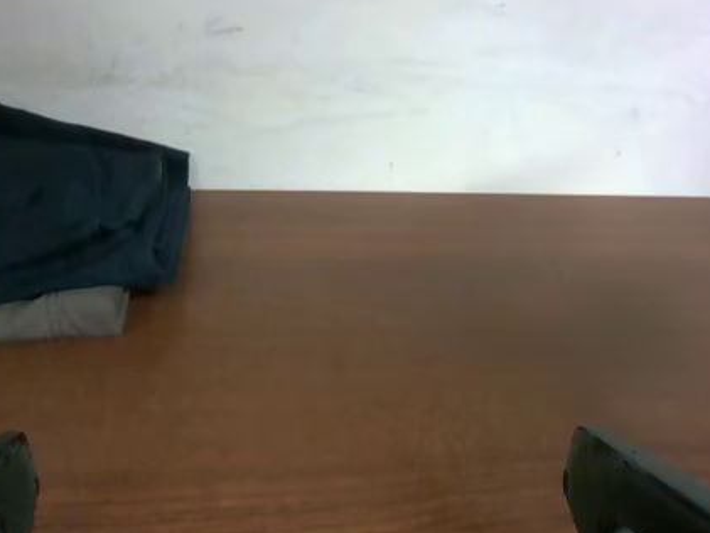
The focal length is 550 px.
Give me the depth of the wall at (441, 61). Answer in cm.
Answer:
approx. 57.4cm
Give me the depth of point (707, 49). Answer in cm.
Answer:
approx. 60.8cm
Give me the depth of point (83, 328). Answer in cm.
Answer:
approx. 36.6cm
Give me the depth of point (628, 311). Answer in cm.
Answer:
approx. 46.4cm
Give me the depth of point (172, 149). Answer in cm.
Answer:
approx. 57.3cm
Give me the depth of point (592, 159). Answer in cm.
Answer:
approx. 65.4cm
